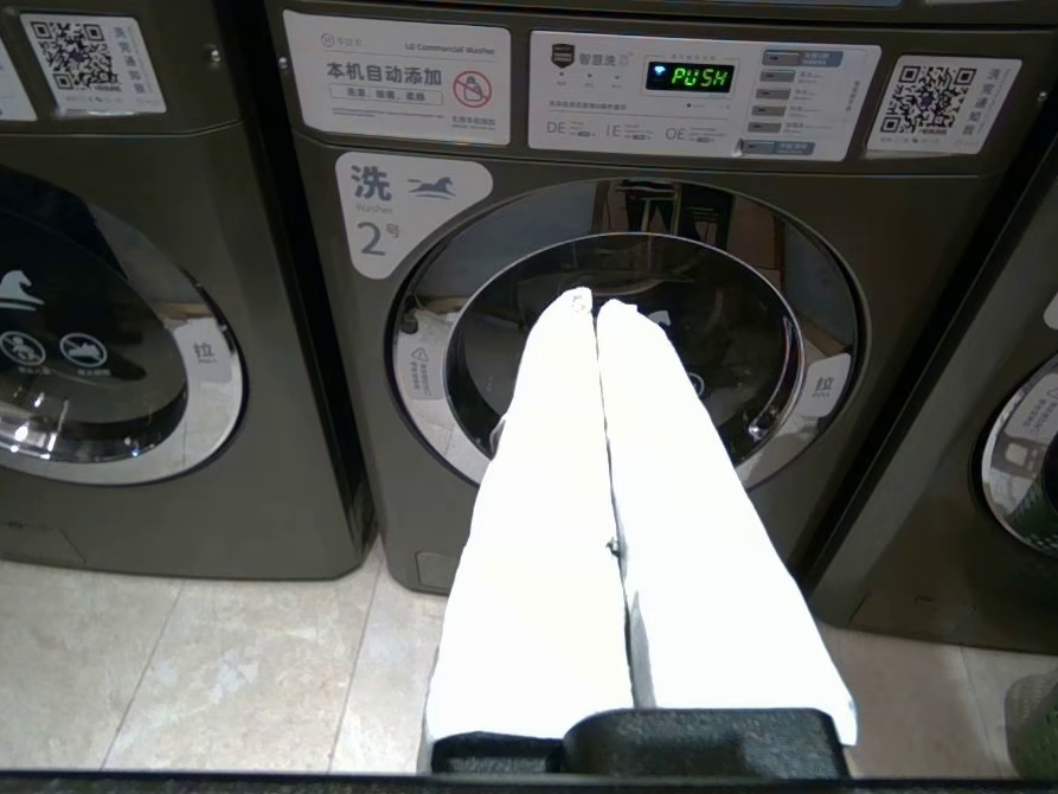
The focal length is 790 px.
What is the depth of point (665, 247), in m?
0.778
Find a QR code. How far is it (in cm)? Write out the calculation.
Location: (72, 43)
Endpoints: (72, 89), (76, 21)
Span in the image = sqrt((76 - 72)^2 + (89 - 21)^2) = 68 px
True span: about 5.9 cm
Distance from the camera = focal length * true span / span in the image = 790 * 5.9 / 68 = 68.5 cm
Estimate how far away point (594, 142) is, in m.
0.679
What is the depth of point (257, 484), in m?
1.125
